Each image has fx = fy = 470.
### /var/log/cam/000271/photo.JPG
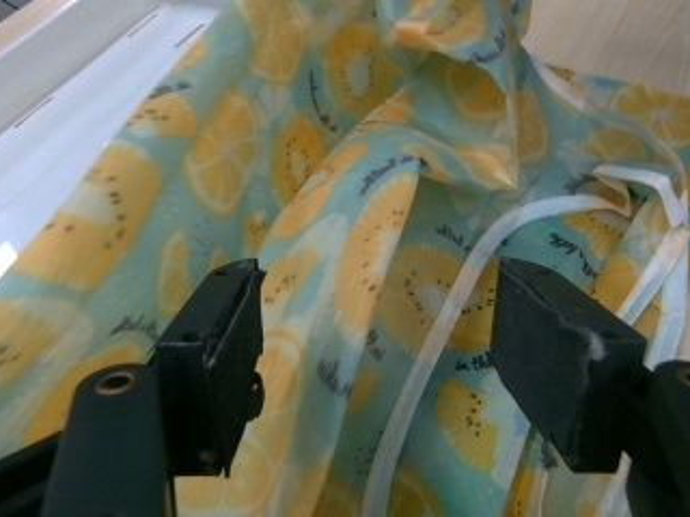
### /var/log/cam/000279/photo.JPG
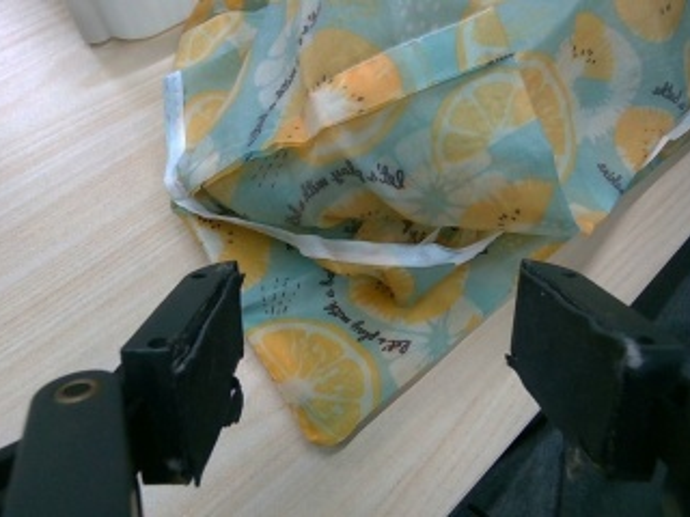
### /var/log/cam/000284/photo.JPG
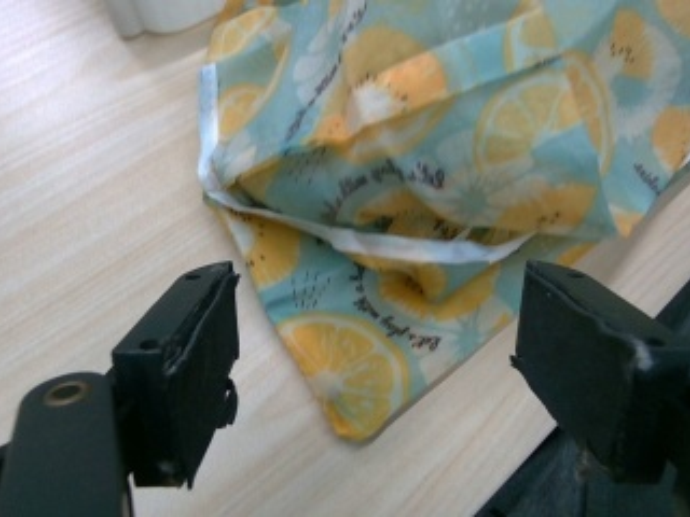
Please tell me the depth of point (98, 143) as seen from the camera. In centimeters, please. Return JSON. {"result_cm": 20.9}
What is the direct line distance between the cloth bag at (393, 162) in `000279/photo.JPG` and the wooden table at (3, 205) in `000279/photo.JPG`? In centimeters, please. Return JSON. {"result_cm": 16.7}
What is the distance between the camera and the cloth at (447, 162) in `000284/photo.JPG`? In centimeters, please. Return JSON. {"result_cm": 13.2}
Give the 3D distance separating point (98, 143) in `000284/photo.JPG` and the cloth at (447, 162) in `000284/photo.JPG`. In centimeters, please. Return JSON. {"result_cm": 16.1}
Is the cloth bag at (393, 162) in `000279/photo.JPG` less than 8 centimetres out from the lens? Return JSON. {"result": false}
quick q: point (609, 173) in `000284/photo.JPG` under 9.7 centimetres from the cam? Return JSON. {"result": false}
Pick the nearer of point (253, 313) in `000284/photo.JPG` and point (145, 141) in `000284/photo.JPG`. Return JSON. {"result": "point (253, 313) in `000284/photo.JPG`"}
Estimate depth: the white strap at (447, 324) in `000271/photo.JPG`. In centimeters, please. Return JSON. {"result_cm": 18.5}
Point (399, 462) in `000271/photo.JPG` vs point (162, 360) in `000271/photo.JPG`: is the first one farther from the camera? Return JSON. {"result": true}
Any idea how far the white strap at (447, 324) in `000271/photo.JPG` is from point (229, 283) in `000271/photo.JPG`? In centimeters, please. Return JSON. {"result_cm": 11.4}
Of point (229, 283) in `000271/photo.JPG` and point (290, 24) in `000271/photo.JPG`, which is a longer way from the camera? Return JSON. {"result": "point (290, 24) in `000271/photo.JPG`"}
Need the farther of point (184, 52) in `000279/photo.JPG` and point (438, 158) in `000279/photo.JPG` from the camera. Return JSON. {"result": "point (184, 52) in `000279/photo.JPG`"}
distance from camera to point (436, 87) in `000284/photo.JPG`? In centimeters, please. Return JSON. {"result_cm": 12.5}
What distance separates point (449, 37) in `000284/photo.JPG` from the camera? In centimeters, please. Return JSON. {"result_cm": 12.6}
